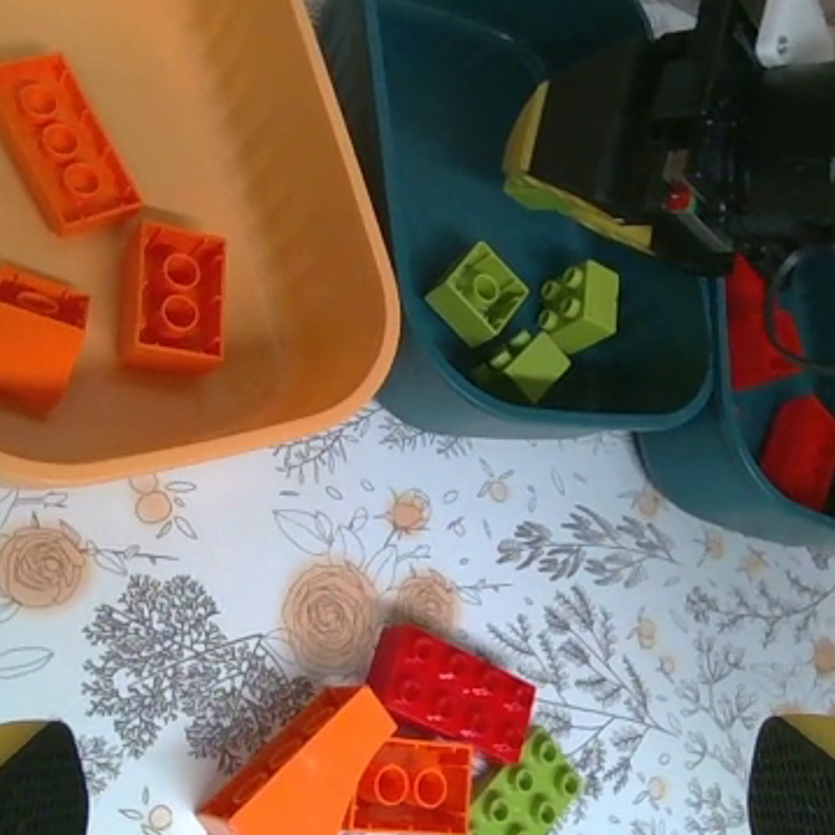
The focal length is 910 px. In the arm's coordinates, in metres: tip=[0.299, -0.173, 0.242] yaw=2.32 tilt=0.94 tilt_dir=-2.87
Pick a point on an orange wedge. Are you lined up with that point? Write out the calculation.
Orange wedge: pixel (294, 796)
Going straight down, the gripper lands at: (24, 761)
Error right in the image: about 0.077 m
Error up in the image: about -0.011 m
Image right, in the arm's axes = (cos(yaw), sin(yaw)) = (cos(2.32), sin(2.32)) = (-0.681, 0.732)
Image up, in the arm's axes = (-sin(yaw), cos(yaw)) = (-0.732, -0.681)
Move = error right * image right + error up * image up = 0.077 * (-0.681, 0.732) + (-0.011) * (-0.732, -0.681) = (-0.044, 0.064) m
Target = tip + move = (0.299, -0.173) + (-0.044, 0.064) = (0.255, -0.109) m
Distance to move = sqrt((-0.044)^2 + 0.064^2) = 0.078 m
Lined up (within 0.02 m)? 0.078 >= 0.02, so no
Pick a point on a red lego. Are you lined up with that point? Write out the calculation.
Red lego: pixel (450, 689)
Going straight down, the gripper lands at: (24, 761)
Error right in the image: about 0.143 m
Error up in the image: about 0.024 m
Image right, in the arm's axes = (cos(yaw), sin(yaw)) = (cos(2.32), sin(2.32)) = (-0.681, 0.732)
Image up, in the arm's axes = (-sin(yaw), cos(yaw)) = (-0.732, -0.681)
Move = error right * image right + error up * image up = 0.143 * (-0.681, 0.732) + 0.024 * (-0.732, -0.681) = (-0.115, 0.088) m
Target = tip + move = (0.299, -0.173) + (-0.115, 0.088) = (0.184, -0.085) m
Distance to move = sqrt((-0.115)^2 + 0.088^2) = 0.145 m
Lined up (within 0.02 m)? 0.145 >= 0.02, so no
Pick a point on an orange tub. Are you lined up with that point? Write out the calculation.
Orange tub: pixel (203, 82)
Going straight down, the gripper lands at: (24, 761)
Error right in the image: about 0.034 m
Error up in the image: about 0.257 m
Image right, in the arm's axes = (cos(yaw), sin(yaw)) = (cos(2.32), sin(2.32)) = (-0.681, 0.732)
Image up, in the arm's axes = (-sin(yaw), cos(yaw)) = (-0.732, -0.681)
Move = error right * image right + error up * image up = 0.034 * (-0.681, 0.732) + 0.257 * (-0.732, -0.681) = (-0.211, -0.150) m
Target = tip + move = (0.299, -0.173) + (-0.211, -0.150) = (0.088, -0.323) m
Distance to move = sqrt((-0.211)^2 + (-0.150)^2) = 0.259 m
Lined up (within 0.02 m)? 0.259 >= 0.02, so no
